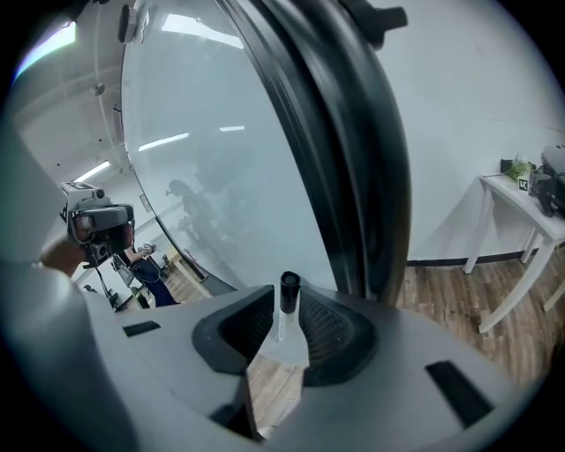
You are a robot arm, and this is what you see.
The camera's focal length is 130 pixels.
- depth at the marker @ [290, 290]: 106 millimetres
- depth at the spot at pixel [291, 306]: 115 millimetres
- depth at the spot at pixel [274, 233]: 92 millimetres
